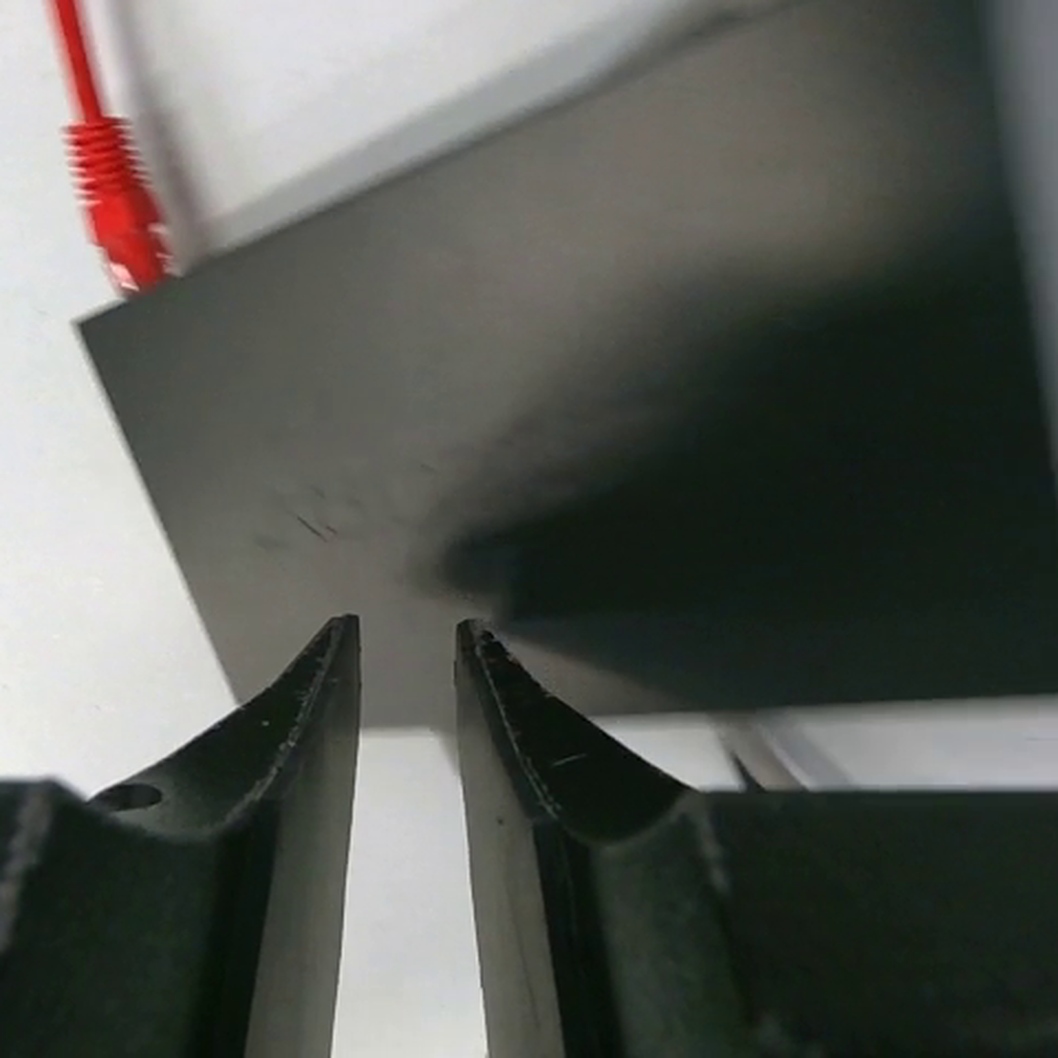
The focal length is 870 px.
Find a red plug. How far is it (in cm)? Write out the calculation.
Pixel: (122, 210)
Opposite edges: (71, 156), (126, 135)
Size in pixels = sqrt((126 - 71)^2 + (156 - 135)^2) = 59 px
Physical size ≈ 1.2 cm
Distance from the camera = focal length * physical size / size in pixels = 870 * 1.2 / 59 = 17.7 cm
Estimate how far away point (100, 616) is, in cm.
24.7
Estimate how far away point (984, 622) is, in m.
0.118
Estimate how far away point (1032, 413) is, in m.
0.107
